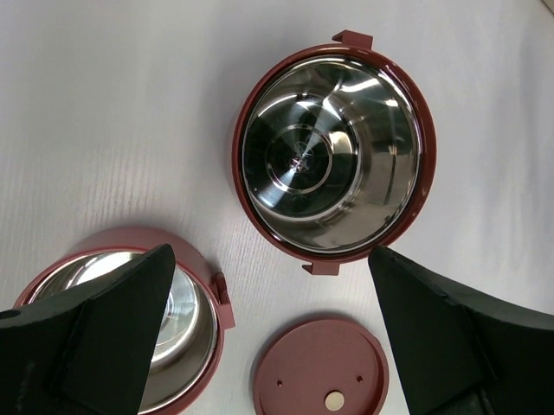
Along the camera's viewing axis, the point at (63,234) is 27.4 cm out.
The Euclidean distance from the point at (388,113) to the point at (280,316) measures 21.1 cm.
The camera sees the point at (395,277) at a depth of 12.3 cm.
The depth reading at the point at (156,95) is 27.4 cm.
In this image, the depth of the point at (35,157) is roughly 26.1 cm.
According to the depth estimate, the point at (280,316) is 33.3 cm from the camera.
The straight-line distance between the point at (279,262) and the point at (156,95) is 18.2 cm.
